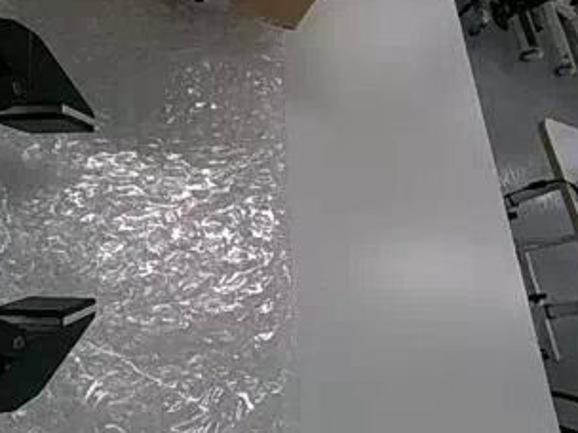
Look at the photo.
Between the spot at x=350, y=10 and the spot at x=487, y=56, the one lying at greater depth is the spot at x=487, y=56.
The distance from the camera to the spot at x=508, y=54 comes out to 9.5 feet.
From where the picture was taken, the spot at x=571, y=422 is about 6.1 feet away.
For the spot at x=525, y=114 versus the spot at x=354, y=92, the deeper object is the spot at x=525, y=114.
